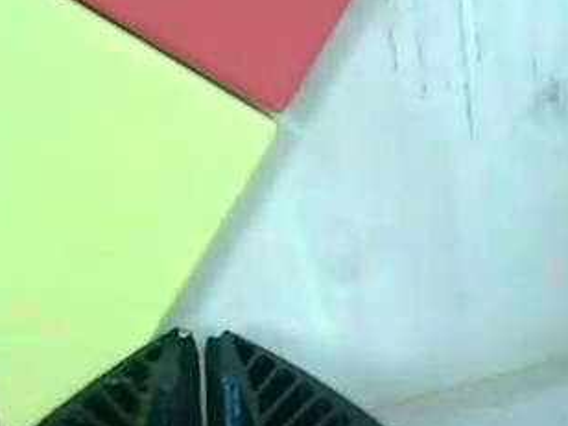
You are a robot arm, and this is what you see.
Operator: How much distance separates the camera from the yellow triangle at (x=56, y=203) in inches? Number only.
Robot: 4
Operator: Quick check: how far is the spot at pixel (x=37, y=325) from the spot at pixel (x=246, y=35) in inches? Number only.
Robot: 2
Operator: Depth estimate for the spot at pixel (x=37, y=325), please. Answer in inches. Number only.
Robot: 5
